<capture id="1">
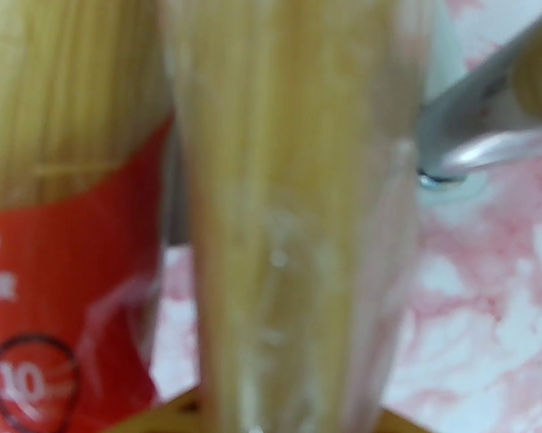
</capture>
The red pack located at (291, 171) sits 4.4 centimetres from the camera.
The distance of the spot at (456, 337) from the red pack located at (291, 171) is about 19.3 centimetres.
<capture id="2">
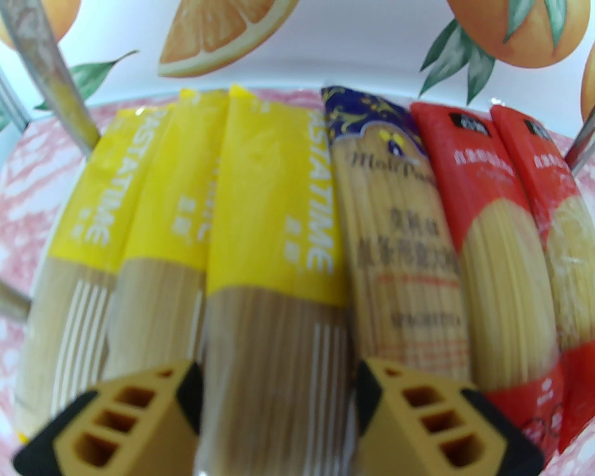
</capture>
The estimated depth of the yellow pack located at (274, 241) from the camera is 14.6 centimetres.
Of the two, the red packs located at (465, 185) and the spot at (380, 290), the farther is the red packs located at (465, 185).
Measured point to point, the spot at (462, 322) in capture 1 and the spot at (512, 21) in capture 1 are 18.0 centimetres apart.
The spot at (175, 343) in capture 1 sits 18.9 centimetres from the camera.
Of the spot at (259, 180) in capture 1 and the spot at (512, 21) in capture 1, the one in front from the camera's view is the spot at (259, 180) in capture 1.
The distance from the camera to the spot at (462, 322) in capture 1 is 20.3 centimetres.
